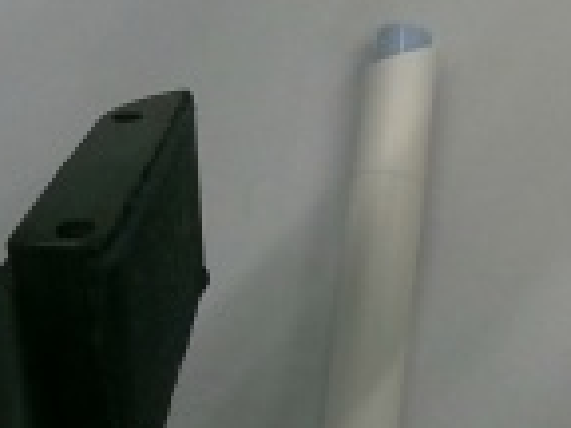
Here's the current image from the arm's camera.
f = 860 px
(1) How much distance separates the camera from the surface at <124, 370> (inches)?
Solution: 3.1 inches
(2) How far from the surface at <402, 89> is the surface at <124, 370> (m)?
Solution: 0.086 meters
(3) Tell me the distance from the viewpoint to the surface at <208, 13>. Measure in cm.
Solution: 16.5 centimeters
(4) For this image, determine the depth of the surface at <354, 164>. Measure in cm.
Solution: 15.0 centimeters
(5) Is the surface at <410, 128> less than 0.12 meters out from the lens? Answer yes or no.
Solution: no
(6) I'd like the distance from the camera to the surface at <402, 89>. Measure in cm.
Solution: 15.0 centimeters
